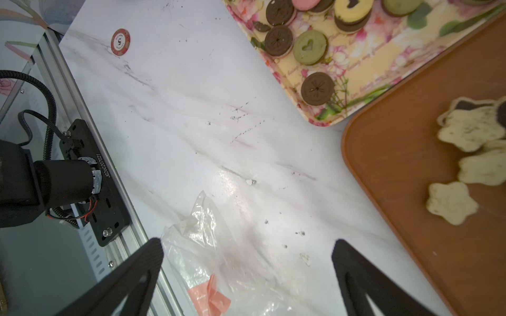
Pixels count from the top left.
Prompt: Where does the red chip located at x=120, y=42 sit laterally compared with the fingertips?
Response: left 203 millimetres

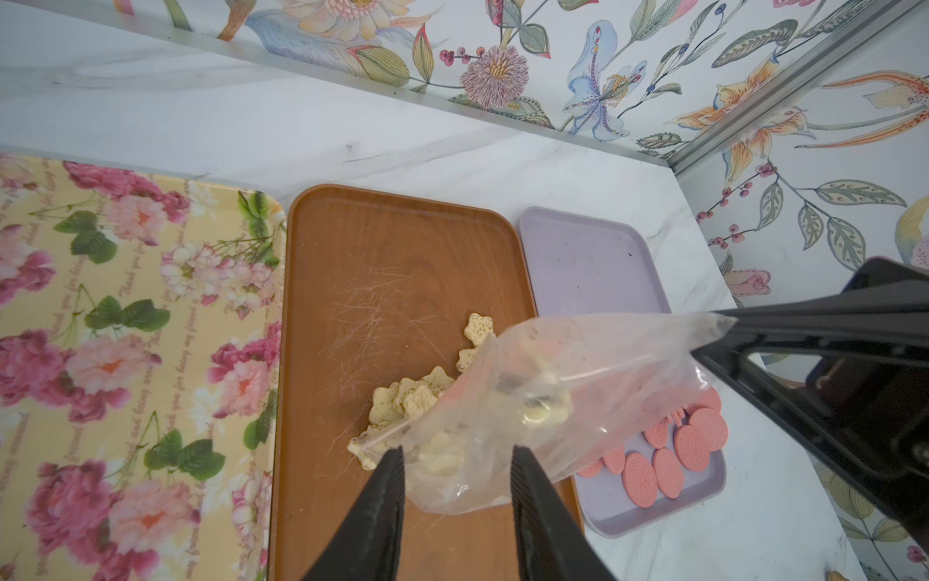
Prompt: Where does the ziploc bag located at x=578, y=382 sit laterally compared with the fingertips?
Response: right 38 millimetres

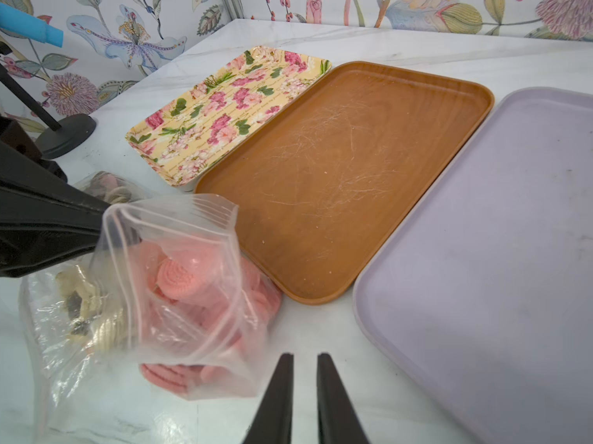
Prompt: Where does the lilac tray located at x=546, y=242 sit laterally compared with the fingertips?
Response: right 179 millimetres

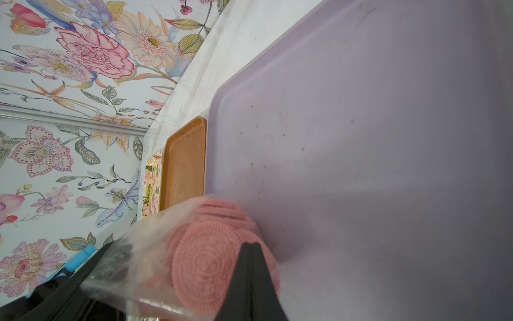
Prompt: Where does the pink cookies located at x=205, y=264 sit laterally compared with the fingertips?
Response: left 24 millimetres

